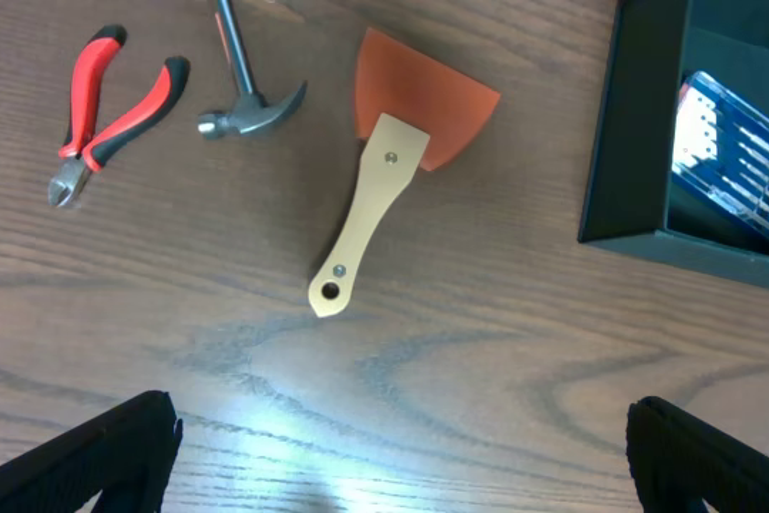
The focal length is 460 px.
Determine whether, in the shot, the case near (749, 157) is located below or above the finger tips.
In the shot, the case near (749, 157) is above the finger tips.

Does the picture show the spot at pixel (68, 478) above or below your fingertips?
The spot at pixel (68, 478) appears below the fingertips in the picture.

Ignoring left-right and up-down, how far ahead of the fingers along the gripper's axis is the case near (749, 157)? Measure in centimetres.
Something like 25.4 cm.

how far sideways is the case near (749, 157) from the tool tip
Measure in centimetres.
24.6 cm to the right.

